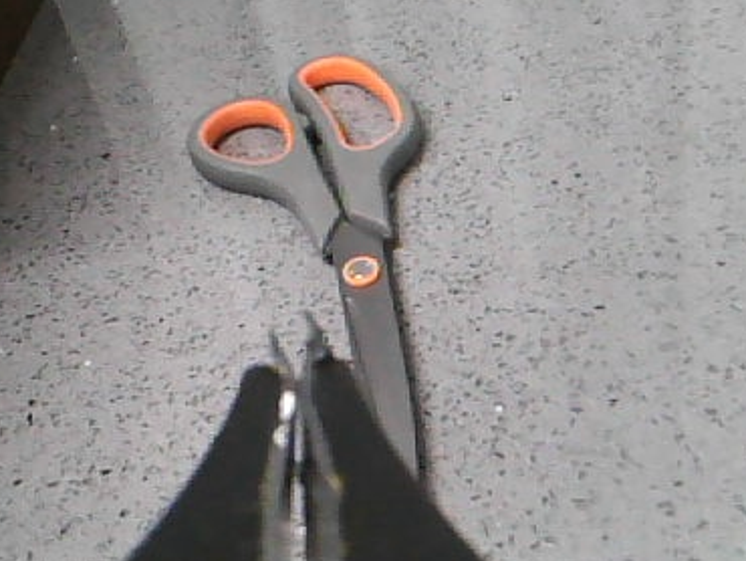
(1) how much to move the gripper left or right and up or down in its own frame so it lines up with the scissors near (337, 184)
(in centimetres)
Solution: Right 1.5 cm and down 4.5 cm.
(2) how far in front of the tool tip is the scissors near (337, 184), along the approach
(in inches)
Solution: 7.6 in.
